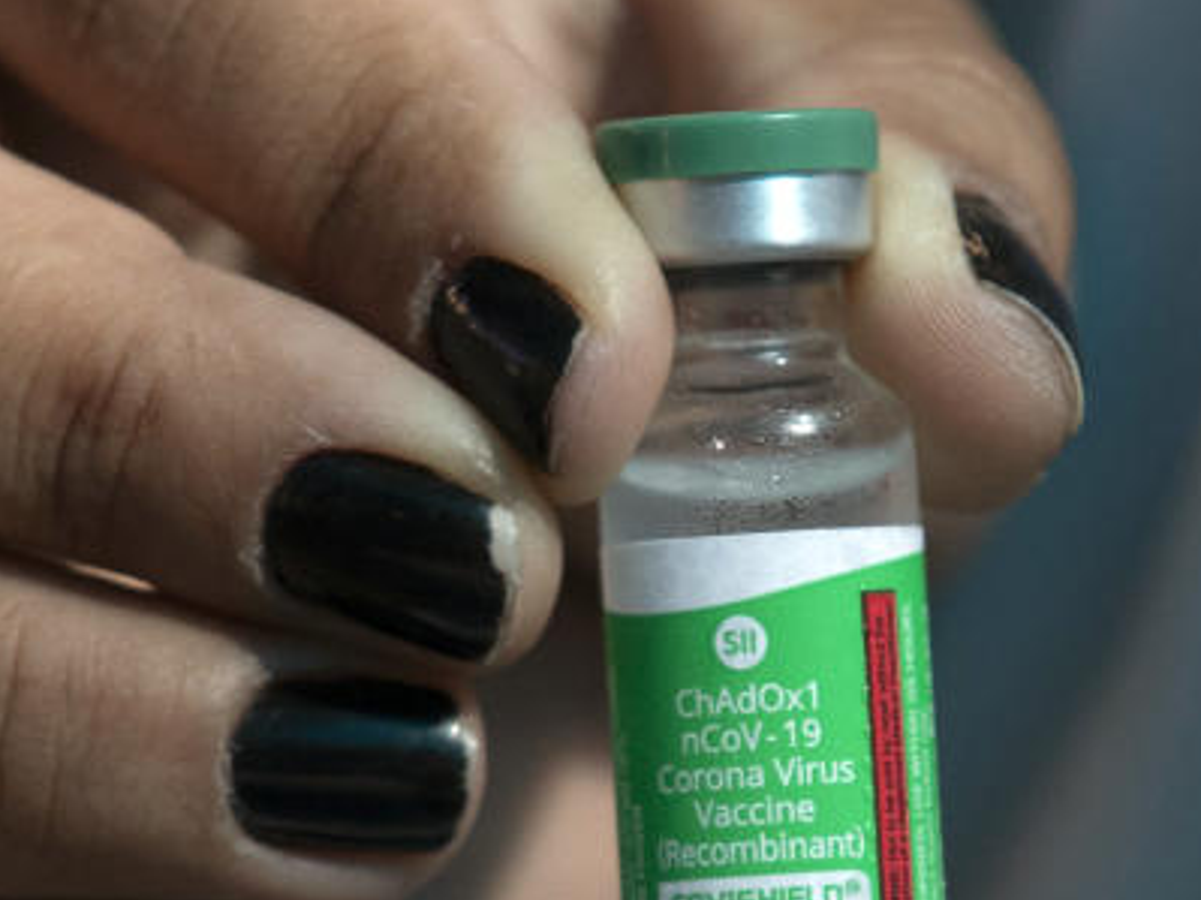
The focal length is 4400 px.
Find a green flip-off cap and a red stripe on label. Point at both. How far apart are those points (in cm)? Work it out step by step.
Green flip-off cap: at (735, 142), depth ≈ 23.1 cm
Red stripe on label: at (889, 775), depth ≈ 23.3 cm
Difference in the image plane ≈ 3.4 cm
Depth difference = 23.3 − 23.1 = 0.2 cm
Distance = √(difference in the image plane² + depth difference²) = √(3.4² + 0.2²) = 3.4 cm
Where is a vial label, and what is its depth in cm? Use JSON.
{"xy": [772, 769], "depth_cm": 23.0}
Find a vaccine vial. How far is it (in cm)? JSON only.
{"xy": [769, 687], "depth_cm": 22.9}
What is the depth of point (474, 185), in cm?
23.2
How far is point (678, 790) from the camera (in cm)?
23.1
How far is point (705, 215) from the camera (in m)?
0.233
